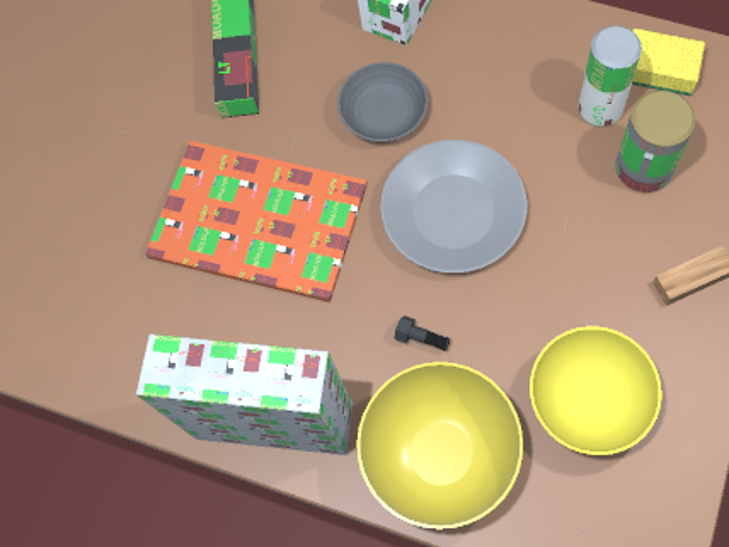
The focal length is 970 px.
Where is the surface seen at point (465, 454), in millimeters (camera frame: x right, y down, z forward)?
(105, 186, 1004)

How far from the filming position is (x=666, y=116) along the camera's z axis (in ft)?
3.231

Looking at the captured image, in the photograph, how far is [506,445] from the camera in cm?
97.6

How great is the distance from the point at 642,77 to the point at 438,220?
297 millimetres

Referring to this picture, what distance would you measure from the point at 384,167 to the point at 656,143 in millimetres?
316

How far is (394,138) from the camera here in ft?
3.648

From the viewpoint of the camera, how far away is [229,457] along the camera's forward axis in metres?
1.031

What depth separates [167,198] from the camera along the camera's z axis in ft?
3.704

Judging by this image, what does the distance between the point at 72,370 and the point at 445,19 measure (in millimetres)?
603

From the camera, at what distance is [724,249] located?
1.033 meters

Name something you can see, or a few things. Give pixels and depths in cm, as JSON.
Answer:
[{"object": "block", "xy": [694, 275], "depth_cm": 102.6}, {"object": "bolt", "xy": [419, 334], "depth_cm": 103.6}, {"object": "box", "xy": [247, 392], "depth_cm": 84.0}]

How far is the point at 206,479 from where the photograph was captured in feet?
6.436

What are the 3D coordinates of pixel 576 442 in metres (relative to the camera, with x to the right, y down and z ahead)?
(0.215, 0.171, 0.981)

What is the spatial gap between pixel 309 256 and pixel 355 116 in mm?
185

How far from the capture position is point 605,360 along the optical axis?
40.03 inches
